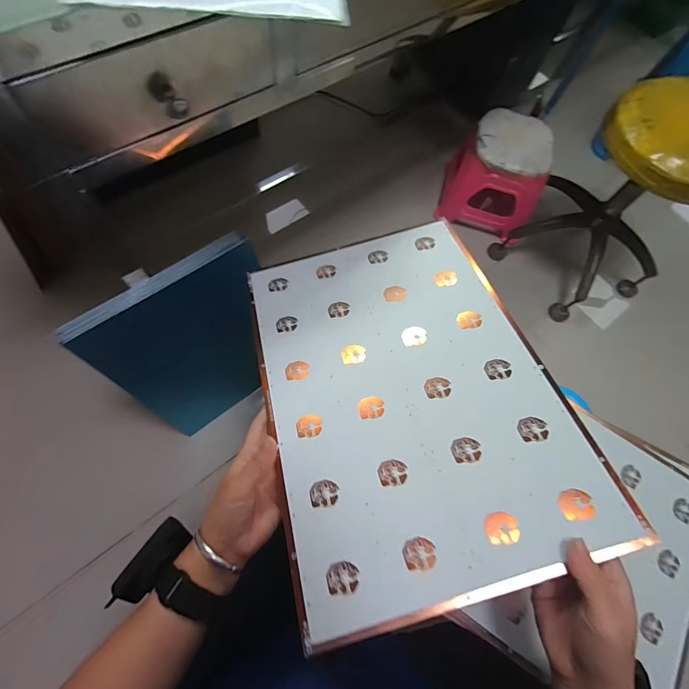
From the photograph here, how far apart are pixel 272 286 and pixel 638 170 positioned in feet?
2.589

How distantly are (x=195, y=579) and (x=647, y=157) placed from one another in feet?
3.300

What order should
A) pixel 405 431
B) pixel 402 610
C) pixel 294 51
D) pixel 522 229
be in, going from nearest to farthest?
pixel 402 610 < pixel 405 431 < pixel 294 51 < pixel 522 229

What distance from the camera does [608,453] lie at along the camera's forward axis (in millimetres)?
458

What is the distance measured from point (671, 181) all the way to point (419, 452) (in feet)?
2.550

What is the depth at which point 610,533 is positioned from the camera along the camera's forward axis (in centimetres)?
29.6

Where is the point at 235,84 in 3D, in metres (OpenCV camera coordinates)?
(-0.122, -0.291, 0.407)

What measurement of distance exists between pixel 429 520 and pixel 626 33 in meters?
2.133

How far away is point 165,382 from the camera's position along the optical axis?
721mm

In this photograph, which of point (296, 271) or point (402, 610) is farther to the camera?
point (296, 271)

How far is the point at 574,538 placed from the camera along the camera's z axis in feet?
0.960

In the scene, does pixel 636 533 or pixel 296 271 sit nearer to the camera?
pixel 636 533

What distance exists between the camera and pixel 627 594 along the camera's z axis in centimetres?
28.2

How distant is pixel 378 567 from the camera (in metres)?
0.307

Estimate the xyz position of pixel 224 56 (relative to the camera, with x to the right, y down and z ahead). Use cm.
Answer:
(-12.4, -29.8, 37.5)

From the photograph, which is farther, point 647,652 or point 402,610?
point 647,652

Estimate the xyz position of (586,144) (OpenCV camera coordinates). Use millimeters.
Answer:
(899, -742, 1348)

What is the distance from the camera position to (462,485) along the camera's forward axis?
1.090 feet

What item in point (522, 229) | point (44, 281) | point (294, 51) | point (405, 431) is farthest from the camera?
point (522, 229)

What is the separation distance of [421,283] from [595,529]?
301mm

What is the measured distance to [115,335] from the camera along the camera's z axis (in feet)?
1.826

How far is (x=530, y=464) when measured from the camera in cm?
33.1

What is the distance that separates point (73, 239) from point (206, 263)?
22.11 inches
